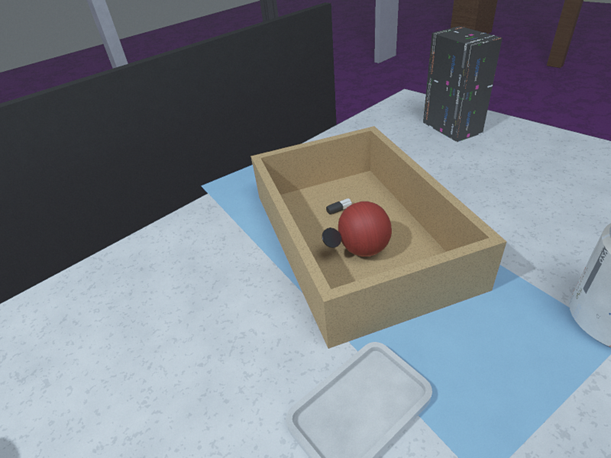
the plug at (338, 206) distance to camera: 58.8 centimetres
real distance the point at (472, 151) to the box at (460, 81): 11.8 centimetres
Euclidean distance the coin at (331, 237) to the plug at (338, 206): 10.6 centimetres
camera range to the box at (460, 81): 66.9 centimetres
